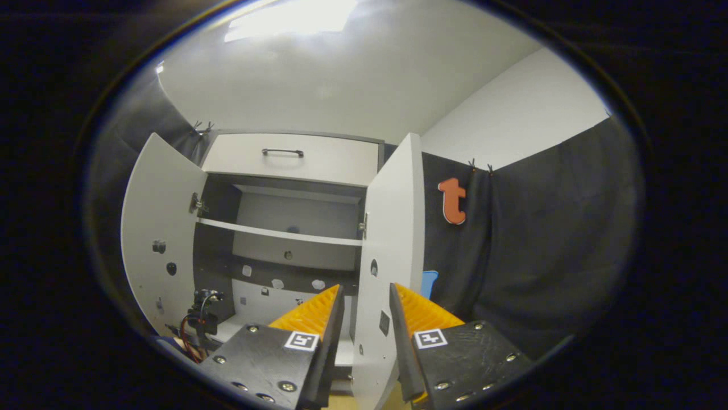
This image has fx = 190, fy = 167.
- what is distance of pixel (508, 225) to the camera
- 28.6 inches
- Can you estimate how far pixel (242, 99) is from pixel (469, 152)?
- 92.2 inches
- Given pixel (422, 324) and pixel (469, 152), return the one closer to the camera.
- pixel (422, 324)
- Find the depth of pixel (461, 292).
- 29.8 inches
